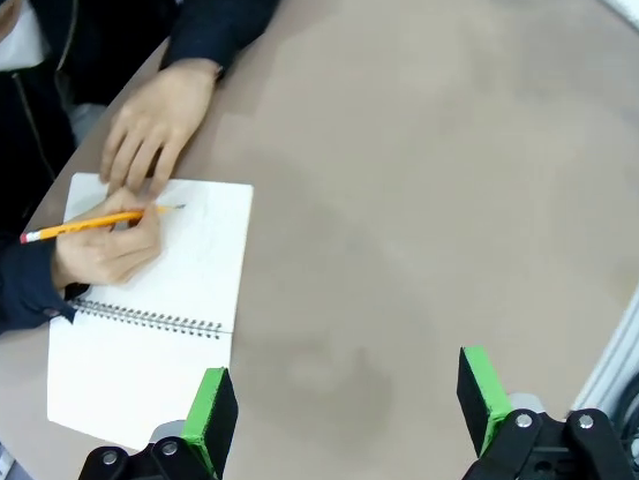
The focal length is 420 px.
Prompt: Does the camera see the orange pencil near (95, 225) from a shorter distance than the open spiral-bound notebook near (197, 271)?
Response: Yes.

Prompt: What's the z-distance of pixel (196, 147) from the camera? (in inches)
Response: 15.7 in.

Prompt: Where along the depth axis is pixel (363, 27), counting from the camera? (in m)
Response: 0.456 m.

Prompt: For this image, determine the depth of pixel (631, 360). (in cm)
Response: 59.9 cm.

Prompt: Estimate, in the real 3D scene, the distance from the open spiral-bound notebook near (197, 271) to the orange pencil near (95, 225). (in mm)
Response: 104 mm.

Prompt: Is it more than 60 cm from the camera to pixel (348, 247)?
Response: No.

